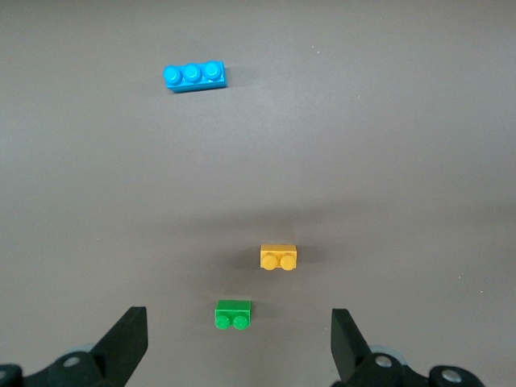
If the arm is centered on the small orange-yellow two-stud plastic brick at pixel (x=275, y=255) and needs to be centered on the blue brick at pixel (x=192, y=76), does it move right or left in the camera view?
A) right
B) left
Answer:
B
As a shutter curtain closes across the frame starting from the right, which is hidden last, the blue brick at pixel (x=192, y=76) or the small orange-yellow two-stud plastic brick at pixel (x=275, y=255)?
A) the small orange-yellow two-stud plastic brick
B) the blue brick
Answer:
B
